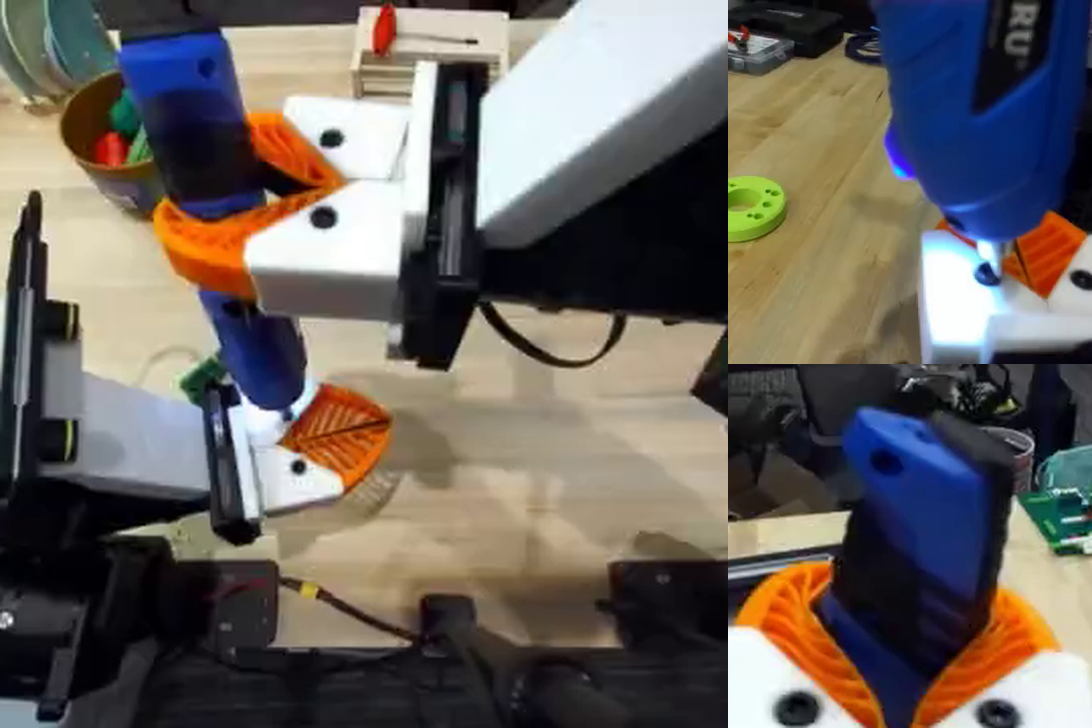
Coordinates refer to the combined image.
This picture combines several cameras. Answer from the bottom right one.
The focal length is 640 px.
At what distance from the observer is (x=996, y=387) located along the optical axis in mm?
2897

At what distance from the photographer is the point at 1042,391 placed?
2.405 meters

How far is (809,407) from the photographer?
1.544m

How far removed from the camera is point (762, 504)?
117.3 centimetres

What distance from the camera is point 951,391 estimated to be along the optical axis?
9.347ft

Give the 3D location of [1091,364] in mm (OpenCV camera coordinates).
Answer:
(1189, -1197, 4296)

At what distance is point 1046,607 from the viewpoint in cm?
73.0

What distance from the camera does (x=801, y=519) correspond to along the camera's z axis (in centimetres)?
90.0

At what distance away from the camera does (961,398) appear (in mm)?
2774

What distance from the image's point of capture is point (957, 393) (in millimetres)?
2813
